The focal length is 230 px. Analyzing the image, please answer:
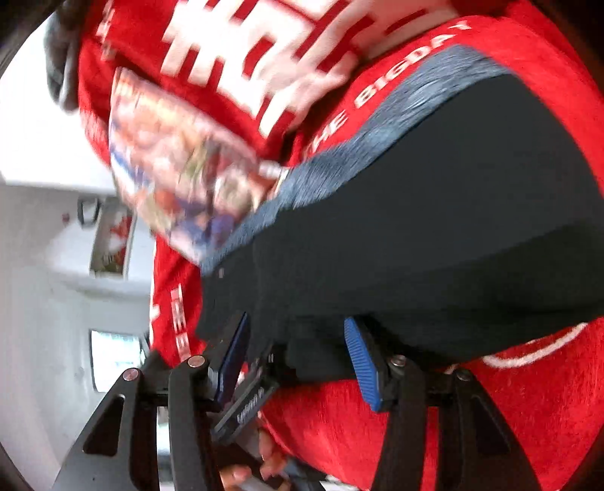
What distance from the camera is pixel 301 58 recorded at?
214mm

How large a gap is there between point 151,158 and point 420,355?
0.392 meters

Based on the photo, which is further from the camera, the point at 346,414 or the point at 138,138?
the point at 138,138

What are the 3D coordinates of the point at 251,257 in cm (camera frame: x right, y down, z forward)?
(-5.9, -0.1, 30.3)

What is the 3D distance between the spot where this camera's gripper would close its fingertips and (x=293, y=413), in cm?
15.4

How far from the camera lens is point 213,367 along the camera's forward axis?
0.067 meters

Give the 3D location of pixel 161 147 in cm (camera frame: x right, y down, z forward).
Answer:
(-19.7, -16.1, 27.2)

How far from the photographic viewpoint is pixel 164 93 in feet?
0.815

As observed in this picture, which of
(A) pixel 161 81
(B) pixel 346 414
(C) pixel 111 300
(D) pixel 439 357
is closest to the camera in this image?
(D) pixel 439 357

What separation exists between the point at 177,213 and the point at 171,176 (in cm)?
8.0

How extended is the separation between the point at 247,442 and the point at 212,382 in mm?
181

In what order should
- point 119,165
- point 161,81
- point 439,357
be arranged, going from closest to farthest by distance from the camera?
1. point 439,357
2. point 161,81
3. point 119,165

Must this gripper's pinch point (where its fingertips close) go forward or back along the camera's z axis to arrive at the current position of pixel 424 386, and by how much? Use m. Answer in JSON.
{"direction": "back", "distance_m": 0.074}

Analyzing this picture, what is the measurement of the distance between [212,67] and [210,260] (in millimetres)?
362

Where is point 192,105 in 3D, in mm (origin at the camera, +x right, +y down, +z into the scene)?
(-159, -233, 275)

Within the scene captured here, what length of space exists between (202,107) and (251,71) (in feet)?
0.338

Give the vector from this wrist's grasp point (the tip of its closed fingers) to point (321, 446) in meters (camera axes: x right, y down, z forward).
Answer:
(0.023, 0.148, 0.041)

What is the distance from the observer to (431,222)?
0.082 m

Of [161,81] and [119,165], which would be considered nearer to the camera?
[161,81]

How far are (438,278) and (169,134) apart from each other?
35.2 cm

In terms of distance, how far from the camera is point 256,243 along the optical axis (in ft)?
0.890

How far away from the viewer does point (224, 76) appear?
0.249 metres

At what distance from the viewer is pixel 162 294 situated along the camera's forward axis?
0.540 meters

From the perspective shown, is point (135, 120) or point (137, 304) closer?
point (135, 120)

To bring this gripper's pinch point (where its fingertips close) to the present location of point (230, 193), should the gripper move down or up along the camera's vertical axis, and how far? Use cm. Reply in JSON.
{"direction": "up", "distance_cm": 13.2}

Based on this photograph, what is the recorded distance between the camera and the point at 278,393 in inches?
9.42

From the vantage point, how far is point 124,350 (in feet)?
9.975
